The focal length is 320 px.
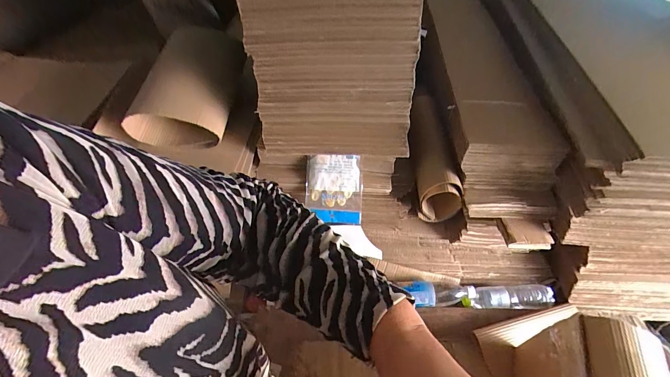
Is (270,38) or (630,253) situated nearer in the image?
(270,38)

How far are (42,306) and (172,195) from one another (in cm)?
10.1

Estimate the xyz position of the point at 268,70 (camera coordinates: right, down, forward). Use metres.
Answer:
(-0.125, -0.220, 0.593)

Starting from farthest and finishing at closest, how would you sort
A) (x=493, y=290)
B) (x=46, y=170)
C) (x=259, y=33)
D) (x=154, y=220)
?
1. (x=493, y=290)
2. (x=259, y=33)
3. (x=154, y=220)
4. (x=46, y=170)

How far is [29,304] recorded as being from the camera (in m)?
0.139

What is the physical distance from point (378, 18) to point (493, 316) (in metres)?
0.731

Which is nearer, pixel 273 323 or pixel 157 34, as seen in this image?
pixel 273 323

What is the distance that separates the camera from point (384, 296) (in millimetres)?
234

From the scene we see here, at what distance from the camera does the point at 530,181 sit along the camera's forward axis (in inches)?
27.81

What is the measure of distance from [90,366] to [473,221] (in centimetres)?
76.1

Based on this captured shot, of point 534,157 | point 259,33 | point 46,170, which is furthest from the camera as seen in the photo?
point 534,157

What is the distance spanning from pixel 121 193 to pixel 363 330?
185 millimetres

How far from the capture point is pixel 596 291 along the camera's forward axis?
0.781 meters

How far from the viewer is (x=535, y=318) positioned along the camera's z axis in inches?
29.58

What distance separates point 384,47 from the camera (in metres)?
0.552

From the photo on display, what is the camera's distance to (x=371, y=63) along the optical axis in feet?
1.917

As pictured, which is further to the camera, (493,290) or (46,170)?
(493,290)

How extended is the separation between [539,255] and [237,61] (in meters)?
0.984

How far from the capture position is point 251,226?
0.980 feet

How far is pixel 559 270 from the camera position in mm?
849

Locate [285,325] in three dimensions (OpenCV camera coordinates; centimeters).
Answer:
(-11.6, 32.1, 74.1)

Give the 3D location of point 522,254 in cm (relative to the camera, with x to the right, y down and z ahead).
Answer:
(49.0, 17.2, 82.8)

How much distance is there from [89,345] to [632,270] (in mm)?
1005
